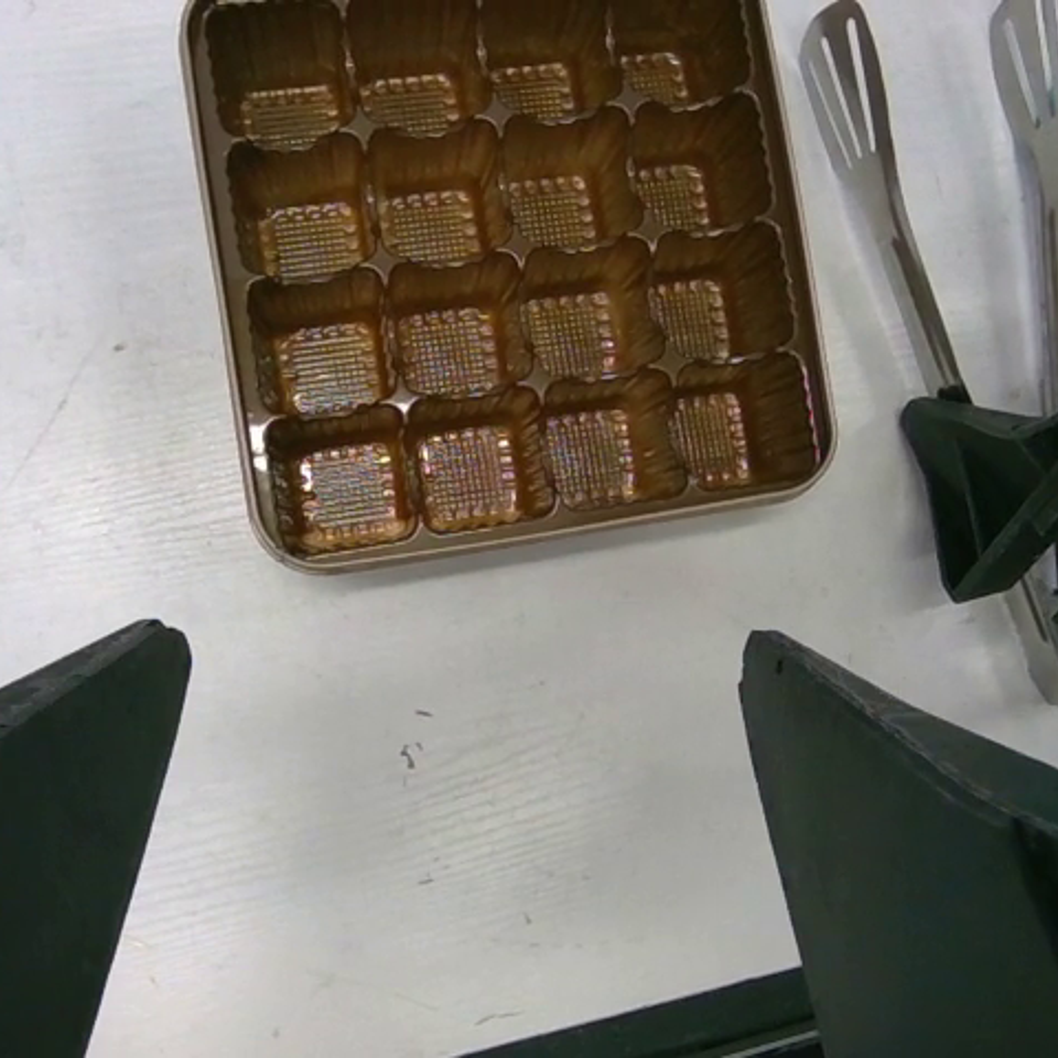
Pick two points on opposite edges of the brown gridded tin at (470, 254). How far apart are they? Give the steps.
Real size ~ 18.2 cm
Endpoints: (222, 292), (796, 206)
Size in the image = sqrt((796 - 222)**2 + (292 - 206)**2) = 580 px
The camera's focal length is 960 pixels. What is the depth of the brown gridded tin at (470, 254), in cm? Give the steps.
Distance = focal length * real size / size in the image = 960 * 18.2 / 580 = 30.1 cm
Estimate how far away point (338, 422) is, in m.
0.311
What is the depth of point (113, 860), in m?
0.123
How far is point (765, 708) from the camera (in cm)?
13.6
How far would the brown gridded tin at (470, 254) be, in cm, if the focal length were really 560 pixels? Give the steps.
Distance = focal length * real size / size in the image = 560 * 18.2 / 580 = 17.6 cm
